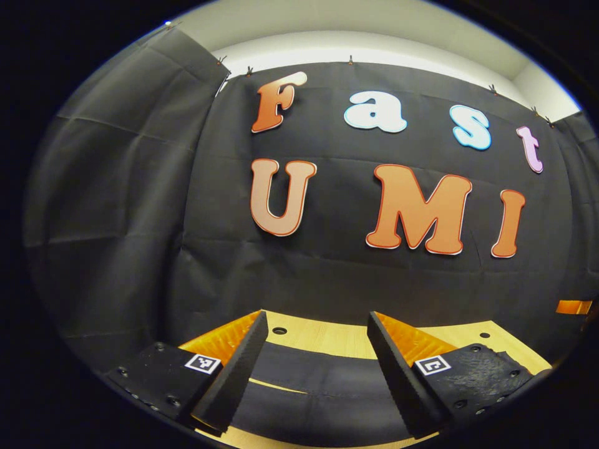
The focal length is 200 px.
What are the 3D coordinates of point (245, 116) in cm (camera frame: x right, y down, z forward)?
(-30.4, -65.6, 90.2)

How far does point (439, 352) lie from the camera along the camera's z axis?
0.065m

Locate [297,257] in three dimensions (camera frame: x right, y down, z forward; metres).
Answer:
(-0.008, 0.163, 0.849)

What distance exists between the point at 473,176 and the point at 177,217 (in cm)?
135.1

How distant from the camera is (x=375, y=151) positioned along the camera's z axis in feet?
2.257

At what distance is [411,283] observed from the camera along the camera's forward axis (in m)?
0.694

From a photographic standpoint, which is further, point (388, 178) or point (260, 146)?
point (260, 146)

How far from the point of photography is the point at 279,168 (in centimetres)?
83.8

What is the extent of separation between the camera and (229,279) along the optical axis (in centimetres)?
95.6

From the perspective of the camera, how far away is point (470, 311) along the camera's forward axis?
59.8 cm

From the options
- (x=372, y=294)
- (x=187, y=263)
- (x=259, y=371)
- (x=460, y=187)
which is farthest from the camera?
(x=187, y=263)

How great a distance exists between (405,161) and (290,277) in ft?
2.434

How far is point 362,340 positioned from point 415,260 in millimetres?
434

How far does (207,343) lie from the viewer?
9.1 centimetres

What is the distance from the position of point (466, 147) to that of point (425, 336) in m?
0.883

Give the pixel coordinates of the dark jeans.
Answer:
(319, 380)

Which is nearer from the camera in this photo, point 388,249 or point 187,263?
point 388,249

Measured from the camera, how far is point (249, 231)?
0.934 meters
